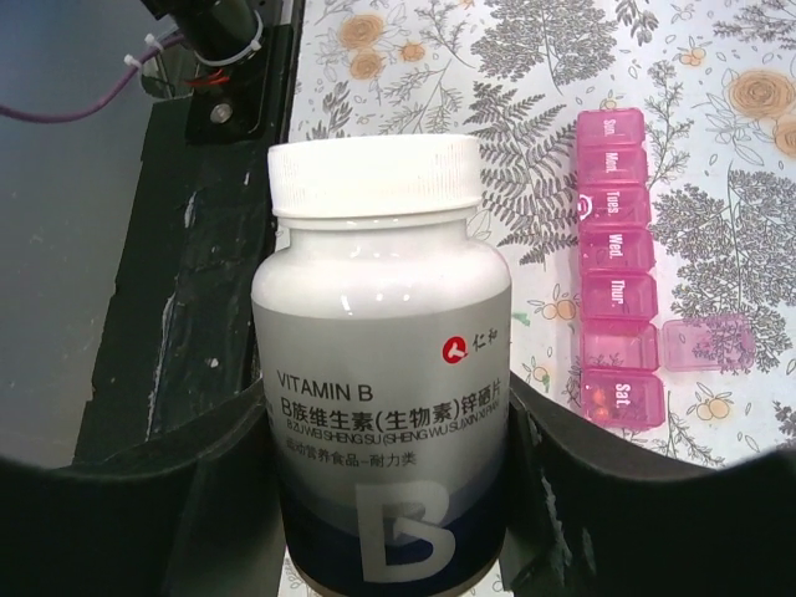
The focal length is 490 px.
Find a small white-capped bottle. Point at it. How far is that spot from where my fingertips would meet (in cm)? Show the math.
Where the fingertips would meet: pixel (393, 366), depth ≈ 14.9 cm
Small white-capped bottle: pixel (382, 307), depth ≈ 7.4 cm
Forward = object depth − fingertip depth = 7.4 − 14.9 = -7.5 cm
Right of the fingertips ≈ -0.1 cm
Down from the fingertips ≈ -1.9 cm
Total distance = √(forward² + right² + down²) = √((-7.5)² + (-0.1)² + (-1.9)²) = 7.7 cm
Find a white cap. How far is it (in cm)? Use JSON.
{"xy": [391, 174], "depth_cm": 7.3}
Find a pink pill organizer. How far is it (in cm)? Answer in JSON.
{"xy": [623, 347], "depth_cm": 26.1}
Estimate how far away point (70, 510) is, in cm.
4.6
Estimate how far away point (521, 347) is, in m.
0.292
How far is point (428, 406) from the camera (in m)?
0.079
